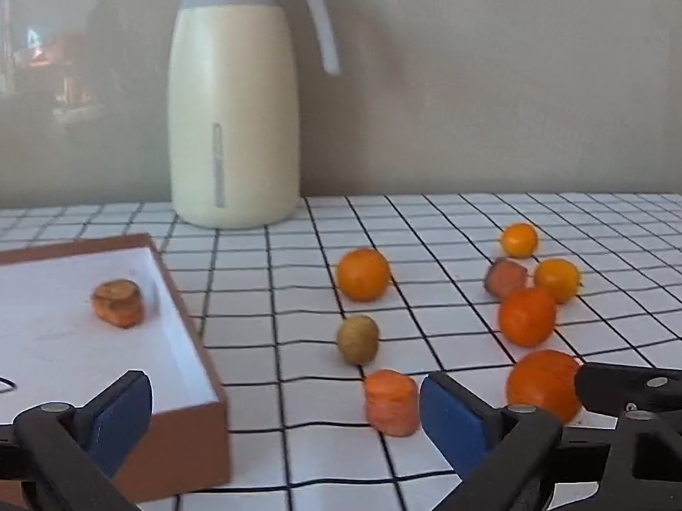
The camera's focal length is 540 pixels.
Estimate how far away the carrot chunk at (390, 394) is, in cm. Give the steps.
Actual span ≈ 3.2 cm
Edge pixels: (390, 369), (392, 436)
Span in pixels = √((392 − 390)² + (436 − 369)²) = 67 px
Depth = focal length × actual span / span in pixels = 540 × 3.2 / 67 = 25.8 cm
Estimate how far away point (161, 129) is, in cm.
62.4
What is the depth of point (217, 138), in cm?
48.6
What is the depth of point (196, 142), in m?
0.493
